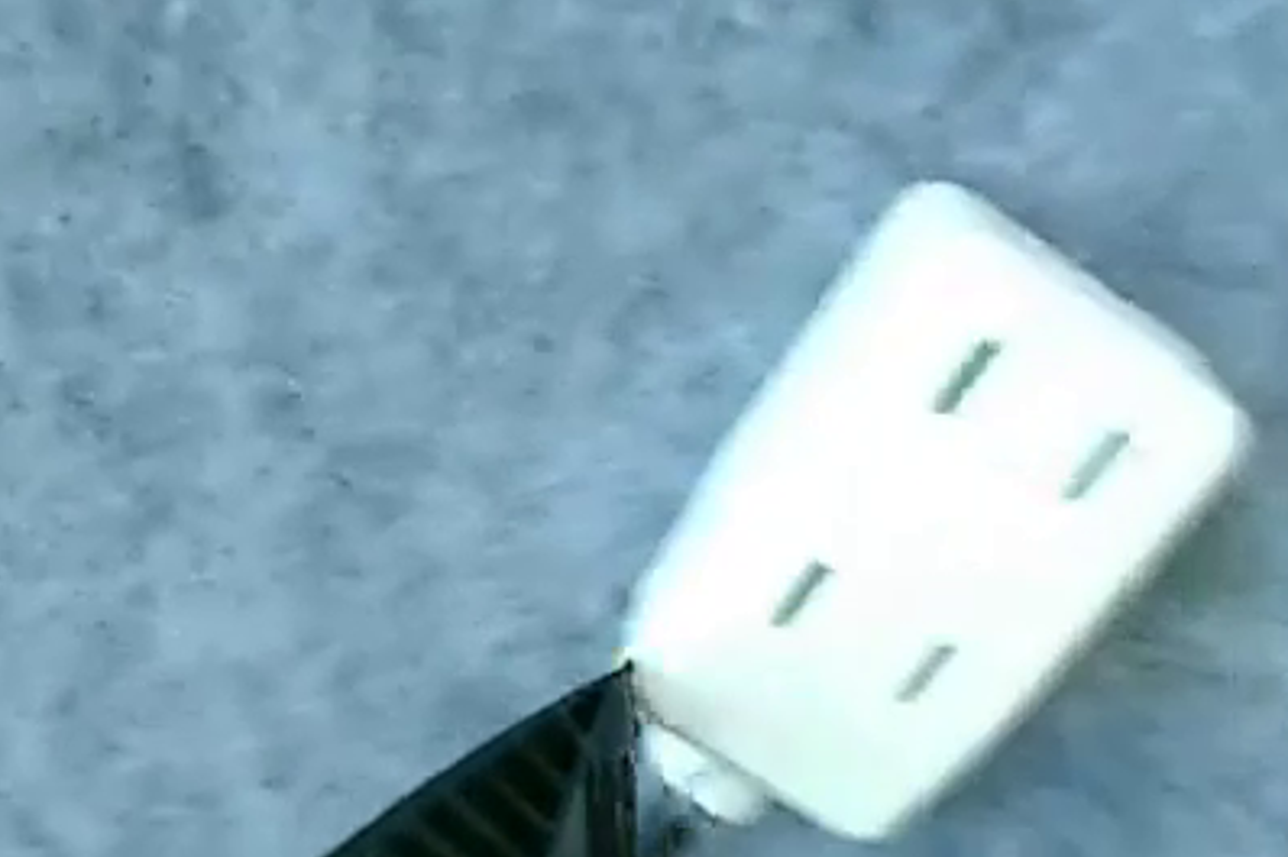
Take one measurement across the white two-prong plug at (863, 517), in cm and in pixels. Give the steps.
Actual size: about 3.3 cm
Endpoints: (735, 426), (1070, 664)
Apparent size = sqrt((1070 - 735)^2 + (664 - 426)^2) = 411 px
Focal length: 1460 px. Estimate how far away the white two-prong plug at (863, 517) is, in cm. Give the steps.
Distance from the camera = focal length * actual size / apparent size = 1460 * 3.3 / 411 = 11.7 cm
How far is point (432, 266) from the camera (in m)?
0.126
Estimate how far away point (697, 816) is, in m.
0.149
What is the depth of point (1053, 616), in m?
0.114
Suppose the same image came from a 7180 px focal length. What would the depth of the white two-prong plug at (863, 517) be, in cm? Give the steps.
Distance from the camera = focal length * actual size / apparent size = 7180 * 3.3 / 411 = 57.6 cm
